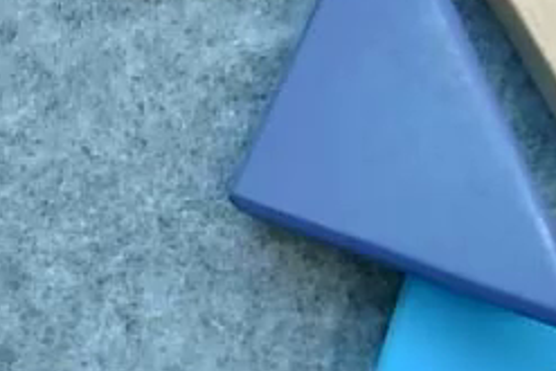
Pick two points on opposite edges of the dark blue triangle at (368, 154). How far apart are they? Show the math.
Real size: about 3.2 cm
Endpoints: (243, 211), (493, 98)
Size in pixels = sqrt((493 - 243)^2 + (211 - 98)^2) = 274 px
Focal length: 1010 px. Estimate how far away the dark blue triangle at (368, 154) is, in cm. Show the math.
Distance from the camera = focal length * real size / size in pixels = 1010 * 3.2 / 274 = 11.8 cm
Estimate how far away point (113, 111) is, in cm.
14.1
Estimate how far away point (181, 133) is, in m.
0.139
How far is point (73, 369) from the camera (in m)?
0.139
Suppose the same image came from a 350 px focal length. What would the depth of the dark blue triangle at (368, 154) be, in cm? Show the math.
Distance from the camera = focal length * real size / size in pixels = 350 * 3.2 / 274 = 4.1 cm
